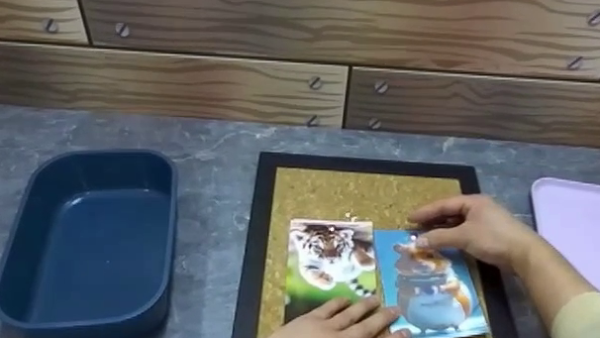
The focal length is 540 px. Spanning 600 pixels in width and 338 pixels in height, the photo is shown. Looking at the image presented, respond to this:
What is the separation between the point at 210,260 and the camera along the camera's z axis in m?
0.633

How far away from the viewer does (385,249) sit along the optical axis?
63.9 cm

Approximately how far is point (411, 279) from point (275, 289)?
15.8 centimetres

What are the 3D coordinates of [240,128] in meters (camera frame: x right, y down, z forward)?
(-0.087, -0.059, 0.814)

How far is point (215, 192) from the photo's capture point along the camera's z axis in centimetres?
71.6

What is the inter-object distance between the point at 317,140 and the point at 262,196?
0.152 meters

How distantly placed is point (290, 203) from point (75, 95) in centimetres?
37.3

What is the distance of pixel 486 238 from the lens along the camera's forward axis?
22.21 inches

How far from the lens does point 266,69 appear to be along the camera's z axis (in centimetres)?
77.2

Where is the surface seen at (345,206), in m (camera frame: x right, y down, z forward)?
(0.060, 0.049, 0.689)

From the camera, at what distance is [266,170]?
0.719 metres

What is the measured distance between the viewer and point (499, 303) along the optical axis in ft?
1.919

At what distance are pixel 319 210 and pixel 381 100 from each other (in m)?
0.213

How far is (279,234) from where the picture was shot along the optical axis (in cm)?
64.5

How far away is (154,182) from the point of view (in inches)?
27.84

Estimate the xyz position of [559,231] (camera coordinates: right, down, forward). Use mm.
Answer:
(336, 82, 680)
